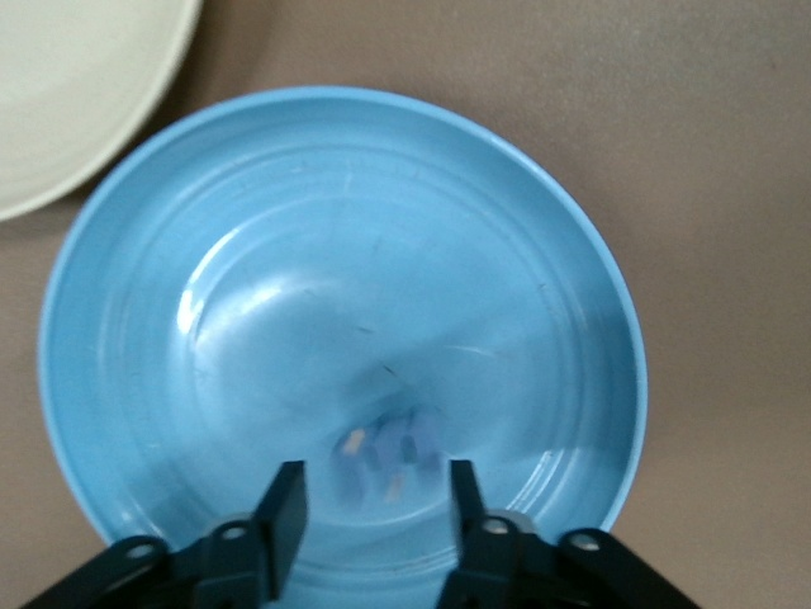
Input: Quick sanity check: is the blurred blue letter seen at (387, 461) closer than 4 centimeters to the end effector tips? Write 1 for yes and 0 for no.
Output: 1
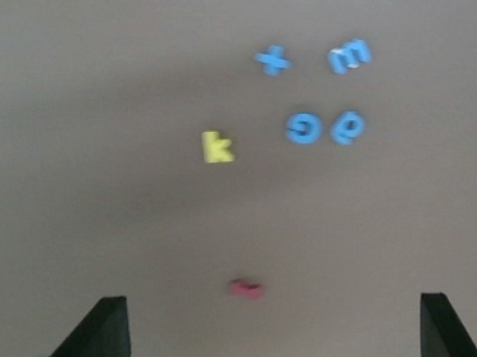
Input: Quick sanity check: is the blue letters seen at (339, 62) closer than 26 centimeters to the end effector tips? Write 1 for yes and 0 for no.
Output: 0
